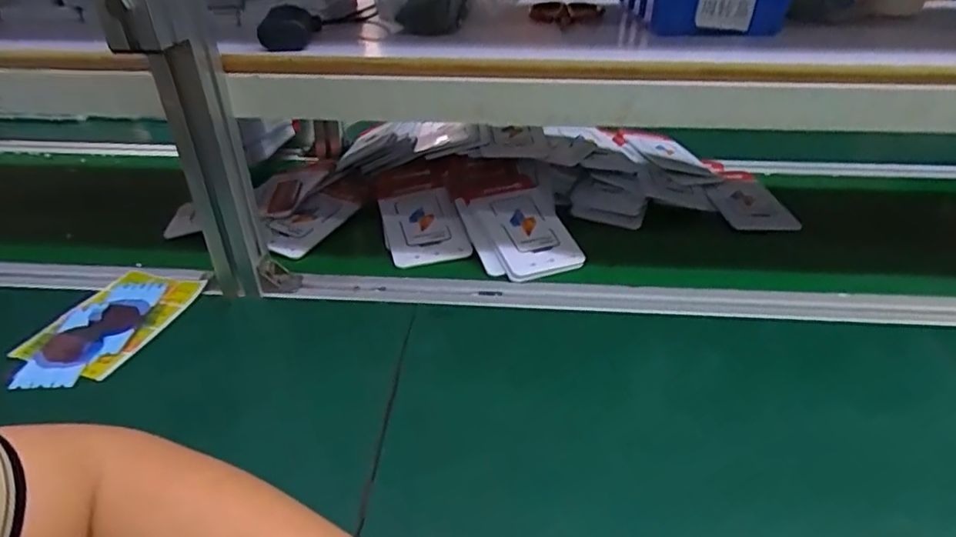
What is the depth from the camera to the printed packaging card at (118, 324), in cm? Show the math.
Opposite edges: (9, 389), (168, 277)
Actual span parallel to the image plane ≈ 18.5 cm
Span in pixels = √((168 − 9)² + (389 − 277)²) = 194 px
Focal length ≈ 570 px
Depth = focal length × actual span ÷ span in pixels = 570 × 18.5 ÷ 194 = 54.4 cm
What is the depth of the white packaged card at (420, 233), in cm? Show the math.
Opposite edges: (386, 246), (465, 231)
Actual span parallel to the image plane ≈ 9.6 cm
Span in pixels = √((465 − 386)² + (246 − 231)²) = 80 px
Depth = focal length × actual span ÷ span in pixels = 570 × 9.6 ÷ 80 = 68.4 cm
